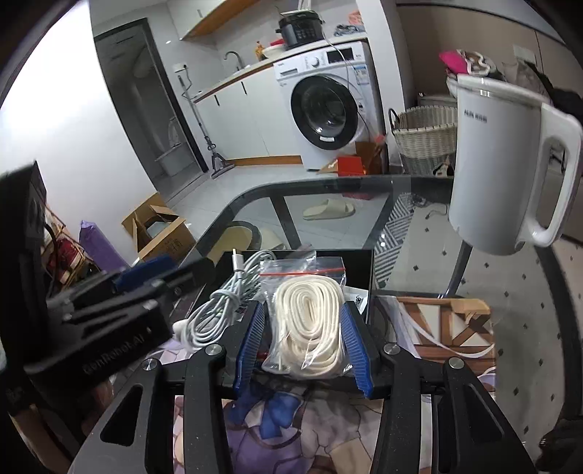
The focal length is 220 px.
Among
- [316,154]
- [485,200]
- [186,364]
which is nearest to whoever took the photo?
[186,364]

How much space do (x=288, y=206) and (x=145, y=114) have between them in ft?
7.565

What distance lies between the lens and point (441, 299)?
0.217m

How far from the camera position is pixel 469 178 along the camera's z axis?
0.216 m

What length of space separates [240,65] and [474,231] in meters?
2.529

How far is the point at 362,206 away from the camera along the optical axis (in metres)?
0.414

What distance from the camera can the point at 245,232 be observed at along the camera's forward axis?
47.3cm

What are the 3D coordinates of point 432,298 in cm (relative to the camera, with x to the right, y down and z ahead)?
(15.0, 5.2, 22.2)

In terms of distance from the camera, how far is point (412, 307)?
22.3 cm

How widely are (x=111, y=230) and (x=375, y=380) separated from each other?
5.293 feet

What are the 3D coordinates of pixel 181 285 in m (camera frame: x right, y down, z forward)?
(-0.075, 0.020, 0.124)

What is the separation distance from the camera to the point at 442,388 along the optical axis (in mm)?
58

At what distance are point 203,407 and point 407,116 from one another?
4.120 ft

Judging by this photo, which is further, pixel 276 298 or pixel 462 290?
pixel 462 290

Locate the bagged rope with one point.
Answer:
[310,325]

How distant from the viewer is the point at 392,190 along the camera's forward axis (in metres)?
0.410

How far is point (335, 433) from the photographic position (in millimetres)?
153

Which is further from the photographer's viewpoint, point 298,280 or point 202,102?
point 202,102
